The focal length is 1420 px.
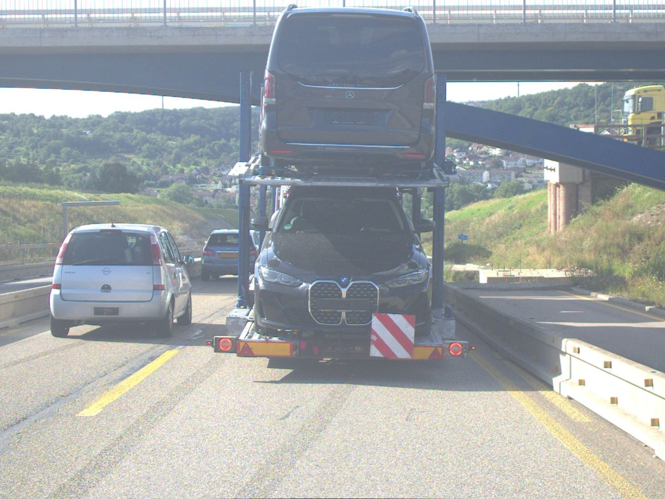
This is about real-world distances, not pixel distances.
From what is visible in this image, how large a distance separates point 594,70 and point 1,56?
1787 cm

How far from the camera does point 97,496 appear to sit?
8098mm

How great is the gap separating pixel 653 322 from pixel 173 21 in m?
19.6

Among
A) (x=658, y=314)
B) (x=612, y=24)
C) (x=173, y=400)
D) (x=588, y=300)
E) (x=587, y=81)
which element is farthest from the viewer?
(x=587, y=81)

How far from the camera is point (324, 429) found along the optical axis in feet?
36.0

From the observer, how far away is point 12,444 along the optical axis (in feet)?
32.6

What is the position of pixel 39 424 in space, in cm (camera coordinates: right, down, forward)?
(-224, 133, 1088)

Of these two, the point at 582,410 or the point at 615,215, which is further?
the point at 615,215

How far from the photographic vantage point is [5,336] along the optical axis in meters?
19.8

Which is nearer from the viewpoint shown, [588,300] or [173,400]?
[173,400]

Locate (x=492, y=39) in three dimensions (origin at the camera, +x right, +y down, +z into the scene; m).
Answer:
(4.39, -5.72, 39.01)

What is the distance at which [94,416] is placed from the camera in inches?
453

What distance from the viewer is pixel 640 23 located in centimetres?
3892

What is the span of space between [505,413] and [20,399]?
13.7ft

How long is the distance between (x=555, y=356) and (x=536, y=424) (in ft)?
11.2

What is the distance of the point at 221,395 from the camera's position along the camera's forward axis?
1321 cm

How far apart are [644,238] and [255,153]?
1636 inches

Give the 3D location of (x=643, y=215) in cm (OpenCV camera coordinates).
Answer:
(1323, -144, 6075)

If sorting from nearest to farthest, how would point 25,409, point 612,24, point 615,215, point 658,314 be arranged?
point 25,409 < point 658,314 < point 612,24 < point 615,215

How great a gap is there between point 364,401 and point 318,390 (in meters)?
0.80

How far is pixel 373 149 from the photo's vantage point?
14.3 meters

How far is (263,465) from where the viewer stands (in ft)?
29.9

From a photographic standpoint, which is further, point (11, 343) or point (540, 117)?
point (540, 117)
